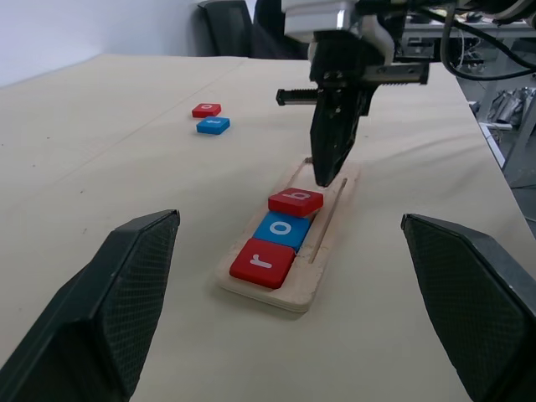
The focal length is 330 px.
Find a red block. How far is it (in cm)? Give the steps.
Location: (263, 263)
Opposite edges: (239, 255), (288, 270)
Span in the image = √((288 − 239)² + (270 − 255)²) = 51 px
Real span ≈ 3.1 cm
Distance from the camera = focal length × real span / span in the image = 330 × 3.1 / 51 = 20.1 cm
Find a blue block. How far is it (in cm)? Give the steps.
Location: (281, 229)
Opposite edges: (261, 222), (305, 236)
Span in the image = √((305 − 261)² + (236 − 222)²) = 46 px
Real span ≈ 3.2 cm
Distance from the camera = focal length × real span / span in the image = 330 × 3.2 / 46 = 23.0 cm
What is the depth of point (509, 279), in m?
0.062
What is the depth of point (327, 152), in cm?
23.8
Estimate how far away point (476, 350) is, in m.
0.067
